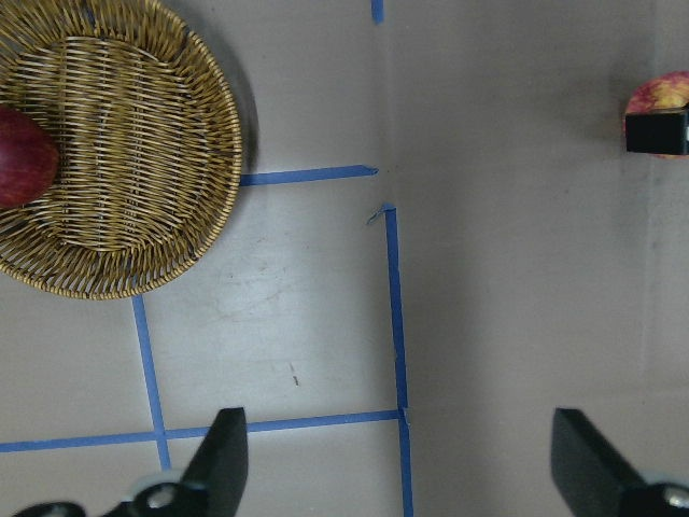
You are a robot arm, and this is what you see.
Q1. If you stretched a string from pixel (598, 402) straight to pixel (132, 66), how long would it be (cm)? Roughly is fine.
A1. 52 cm

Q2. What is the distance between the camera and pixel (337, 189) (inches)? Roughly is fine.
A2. 17 in

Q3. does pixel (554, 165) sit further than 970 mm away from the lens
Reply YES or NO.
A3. NO

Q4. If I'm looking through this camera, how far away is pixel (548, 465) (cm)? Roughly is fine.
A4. 50 cm

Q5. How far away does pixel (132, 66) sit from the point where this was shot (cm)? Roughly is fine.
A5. 41 cm

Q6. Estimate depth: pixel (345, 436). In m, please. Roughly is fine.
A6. 0.49 m

